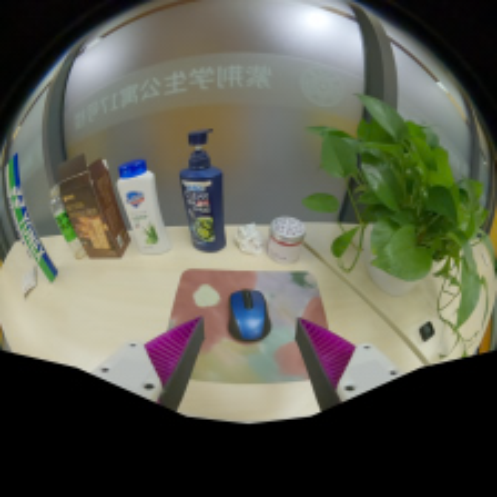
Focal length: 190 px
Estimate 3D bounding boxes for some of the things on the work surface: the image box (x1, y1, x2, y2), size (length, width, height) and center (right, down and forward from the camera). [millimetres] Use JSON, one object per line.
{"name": "crumpled white tissue", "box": [235, 224, 264, 255], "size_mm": [54, 51, 37], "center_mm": [2, -14, 408]}

